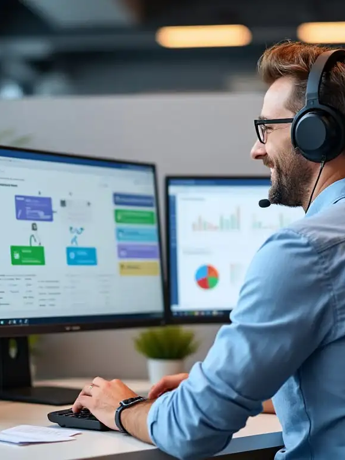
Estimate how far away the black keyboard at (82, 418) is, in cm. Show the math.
Endpoints: (48, 419), (104, 424)
Actual size ≈ 9.4 cm
Size in pixels = √((104 - 48)² + (424 - 419)²) = 56 px
Focal length ≈ 740 px
Depth = focal length × actual size / size in pixels = 740 × 9.4 / 56 = 124.2 cm
